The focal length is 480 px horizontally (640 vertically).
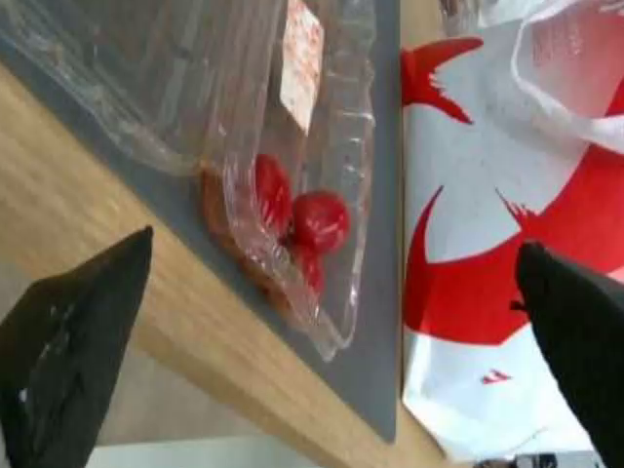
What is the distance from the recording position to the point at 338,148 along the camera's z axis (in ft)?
0.806

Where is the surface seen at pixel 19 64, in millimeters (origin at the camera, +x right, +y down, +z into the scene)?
(-72, -31, 115)

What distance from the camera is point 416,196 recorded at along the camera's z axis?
0.435 metres

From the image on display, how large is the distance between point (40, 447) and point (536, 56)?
1.308 ft

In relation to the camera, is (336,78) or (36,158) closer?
(36,158)

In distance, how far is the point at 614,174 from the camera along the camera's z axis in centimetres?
32.9

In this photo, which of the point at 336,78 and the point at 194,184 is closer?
the point at 194,184

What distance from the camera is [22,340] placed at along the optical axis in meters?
0.079

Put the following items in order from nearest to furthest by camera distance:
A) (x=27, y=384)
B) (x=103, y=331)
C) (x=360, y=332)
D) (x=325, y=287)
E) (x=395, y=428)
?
(x=27, y=384) → (x=103, y=331) → (x=325, y=287) → (x=360, y=332) → (x=395, y=428)

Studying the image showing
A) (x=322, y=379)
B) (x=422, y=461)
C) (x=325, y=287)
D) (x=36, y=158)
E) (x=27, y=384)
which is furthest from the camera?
(x=422, y=461)

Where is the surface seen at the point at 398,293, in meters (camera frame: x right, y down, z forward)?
(0.073, 0.038, 0.404)

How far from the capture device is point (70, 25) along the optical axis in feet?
0.419

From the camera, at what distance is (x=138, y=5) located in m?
0.153

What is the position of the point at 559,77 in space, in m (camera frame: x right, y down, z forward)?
(0.188, -0.089, 0.370)

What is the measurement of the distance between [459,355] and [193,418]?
1076 millimetres

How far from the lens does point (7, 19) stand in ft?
0.364

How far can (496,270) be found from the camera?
36.2 cm

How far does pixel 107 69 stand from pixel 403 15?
47.4cm

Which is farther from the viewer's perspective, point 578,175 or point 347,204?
point 578,175

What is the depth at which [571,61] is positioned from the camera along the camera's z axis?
0.368m

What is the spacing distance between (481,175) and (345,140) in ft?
0.612

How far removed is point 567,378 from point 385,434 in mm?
251

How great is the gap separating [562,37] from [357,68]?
0.214 metres
